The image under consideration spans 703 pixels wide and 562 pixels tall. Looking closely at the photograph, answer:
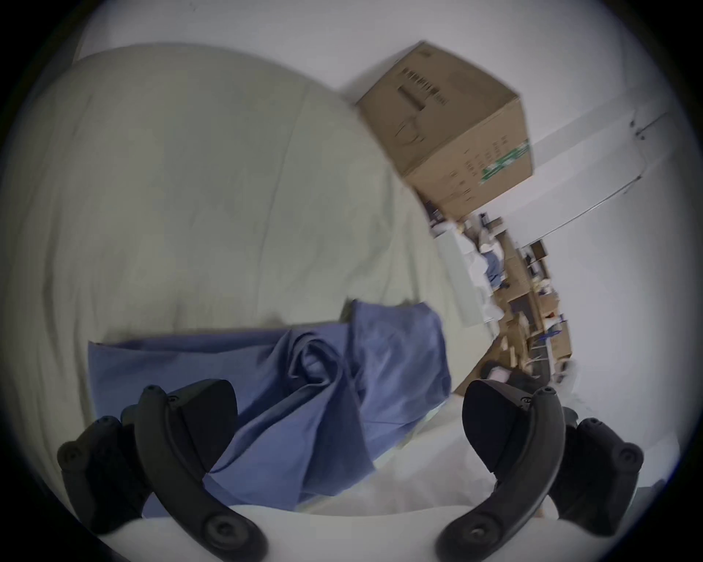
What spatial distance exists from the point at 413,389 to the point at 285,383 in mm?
165

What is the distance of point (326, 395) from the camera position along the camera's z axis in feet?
0.522

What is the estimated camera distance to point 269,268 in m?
0.205

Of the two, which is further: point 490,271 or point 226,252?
point 490,271

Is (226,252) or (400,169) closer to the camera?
(226,252)

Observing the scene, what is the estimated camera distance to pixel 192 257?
153mm

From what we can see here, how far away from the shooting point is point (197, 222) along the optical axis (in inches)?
6.53

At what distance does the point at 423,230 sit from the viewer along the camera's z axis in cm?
54.8

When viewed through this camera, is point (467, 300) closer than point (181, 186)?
No

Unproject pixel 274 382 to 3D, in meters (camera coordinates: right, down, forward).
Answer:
(-0.066, 0.087, 0.157)

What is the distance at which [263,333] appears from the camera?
0.172m

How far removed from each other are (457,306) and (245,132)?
0.607m

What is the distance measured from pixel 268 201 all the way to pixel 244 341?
17.2 cm

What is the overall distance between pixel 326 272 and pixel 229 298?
121mm

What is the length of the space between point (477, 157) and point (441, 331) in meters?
0.627

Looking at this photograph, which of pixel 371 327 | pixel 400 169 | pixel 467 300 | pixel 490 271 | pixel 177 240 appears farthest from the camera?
pixel 490 271

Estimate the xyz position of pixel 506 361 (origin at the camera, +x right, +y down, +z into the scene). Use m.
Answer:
(0.933, 0.481, 0.976)

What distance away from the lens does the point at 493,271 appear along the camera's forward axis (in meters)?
0.860

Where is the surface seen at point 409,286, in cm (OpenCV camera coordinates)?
(10.4, 0.8, 37.0)

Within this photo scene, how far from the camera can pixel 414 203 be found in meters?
0.602

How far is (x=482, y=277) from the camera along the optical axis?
56.5 centimetres

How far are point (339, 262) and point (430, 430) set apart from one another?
0.302 meters

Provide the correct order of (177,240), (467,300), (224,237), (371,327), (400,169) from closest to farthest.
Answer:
(177,240)
(224,237)
(371,327)
(467,300)
(400,169)
